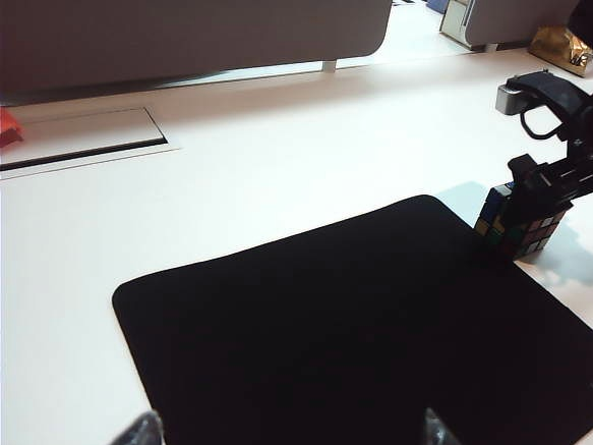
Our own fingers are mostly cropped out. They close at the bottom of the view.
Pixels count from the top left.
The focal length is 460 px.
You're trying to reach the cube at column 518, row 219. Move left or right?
Right

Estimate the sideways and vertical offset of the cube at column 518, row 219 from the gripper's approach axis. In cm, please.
Right: 18.9 cm, down: 12.1 cm

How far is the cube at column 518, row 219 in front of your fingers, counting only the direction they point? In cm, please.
35.3 cm

